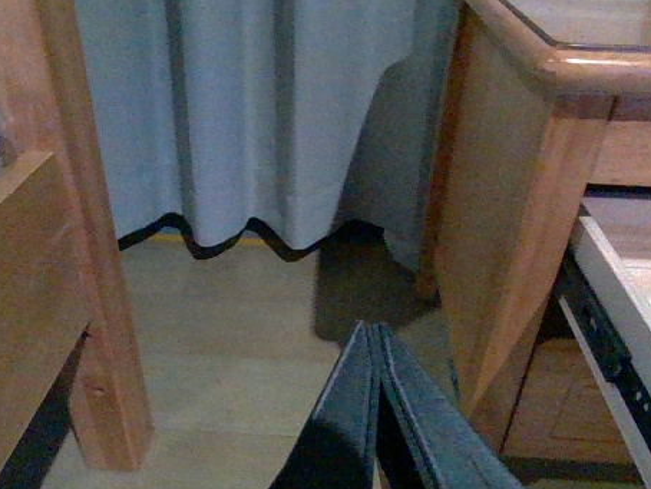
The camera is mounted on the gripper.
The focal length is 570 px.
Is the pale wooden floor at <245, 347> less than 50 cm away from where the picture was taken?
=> no
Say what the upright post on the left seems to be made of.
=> Wood
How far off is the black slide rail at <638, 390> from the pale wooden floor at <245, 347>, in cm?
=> roughly 60 cm
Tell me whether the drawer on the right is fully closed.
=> No, it's pulled open.
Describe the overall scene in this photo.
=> A dim, grainy indoor view shows a pale floor with a light blue-grey curtain hanging at the back. A wooden cabinet with an open drawer stands on the right, and a wooden post and panel, possibly part of a bed frame, are on the left. Dark gripper fingers point into the scene from the bottom edge.
